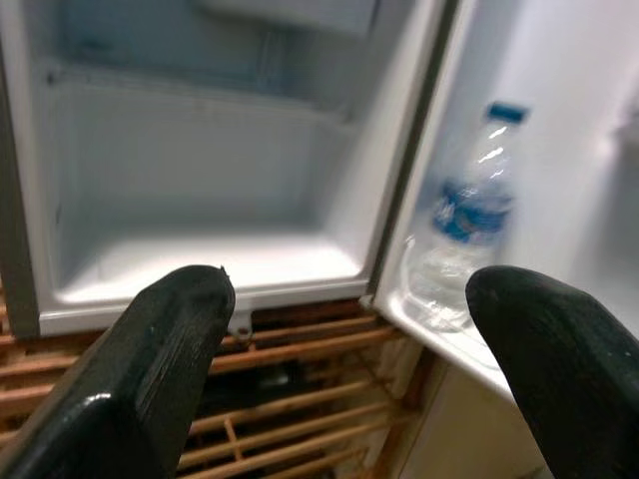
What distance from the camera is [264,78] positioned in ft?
2.196

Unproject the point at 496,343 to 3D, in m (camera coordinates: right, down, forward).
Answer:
(0.038, 0.023, 0.090)

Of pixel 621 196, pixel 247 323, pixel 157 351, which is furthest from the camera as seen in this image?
pixel 247 323

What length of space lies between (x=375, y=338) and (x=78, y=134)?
41.3cm

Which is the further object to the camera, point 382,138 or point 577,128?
point 382,138

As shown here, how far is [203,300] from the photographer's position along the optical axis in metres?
0.081

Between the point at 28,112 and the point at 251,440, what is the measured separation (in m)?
0.447

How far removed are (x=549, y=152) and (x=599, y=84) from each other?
60mm

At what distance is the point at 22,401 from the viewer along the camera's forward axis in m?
0.325

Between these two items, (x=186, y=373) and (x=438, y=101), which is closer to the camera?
(x=186, y=373)

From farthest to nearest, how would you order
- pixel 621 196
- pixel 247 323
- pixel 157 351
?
1. pixel 247 323
2. pixel 621 196
3. pixel 157 351

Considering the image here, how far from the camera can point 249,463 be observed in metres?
0.502

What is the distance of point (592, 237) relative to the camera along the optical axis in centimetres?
34.0

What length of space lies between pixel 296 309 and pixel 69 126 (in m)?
0.325

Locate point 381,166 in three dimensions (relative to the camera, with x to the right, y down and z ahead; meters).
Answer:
(0.070, -0.087, 0.485)

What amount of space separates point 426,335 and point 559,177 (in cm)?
18.5

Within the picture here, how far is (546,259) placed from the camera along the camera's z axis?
367 mm

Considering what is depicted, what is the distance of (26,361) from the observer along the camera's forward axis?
1.169 feet

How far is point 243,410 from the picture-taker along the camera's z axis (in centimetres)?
56.1

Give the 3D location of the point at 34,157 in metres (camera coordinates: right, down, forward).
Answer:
(-0.235, -0.067, 0.330)

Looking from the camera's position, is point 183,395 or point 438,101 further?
point 438,101

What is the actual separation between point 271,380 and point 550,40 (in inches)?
20.61

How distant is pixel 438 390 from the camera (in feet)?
2.114
